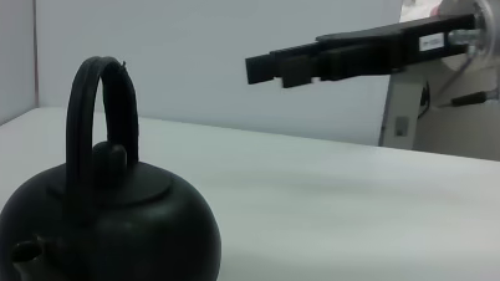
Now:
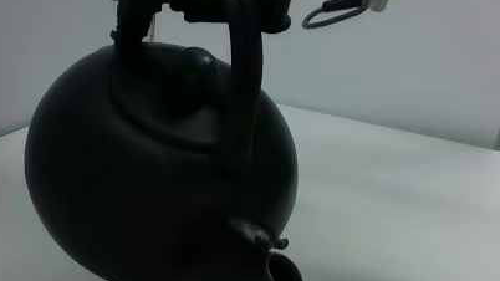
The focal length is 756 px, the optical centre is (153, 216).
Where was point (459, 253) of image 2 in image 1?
[353, 256]
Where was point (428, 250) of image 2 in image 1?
[324, 257]
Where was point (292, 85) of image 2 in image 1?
[182, 101]
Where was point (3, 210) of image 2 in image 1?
out of view
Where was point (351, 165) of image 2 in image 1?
[245, 178]
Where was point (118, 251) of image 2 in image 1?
moved
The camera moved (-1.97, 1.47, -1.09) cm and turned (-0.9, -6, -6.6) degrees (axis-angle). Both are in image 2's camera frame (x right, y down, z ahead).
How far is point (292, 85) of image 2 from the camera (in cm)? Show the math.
Match in image 1: (182, 101)
Lens distortion: small
Without the rotation = (182, 101) rotated by (0.9, 6, 6.6) degrees = (276, 96)
Parallax in x = 276 - 292 = -16 px
Pixels from centre = 276 - 153 = 123 px
Depth = (focal length * move right - pixels from centre * move ahead) / parallax = (756 * (-1.97) - 123 * (-1.09)) / (-16) = (-1489.32 - (-134.07)) / (-16) = -1355.25 / (-16) = 84.7 cm
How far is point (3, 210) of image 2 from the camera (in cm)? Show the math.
Match in image 1: out of view, so can't triangulate
Depth ~ 53.9 cm
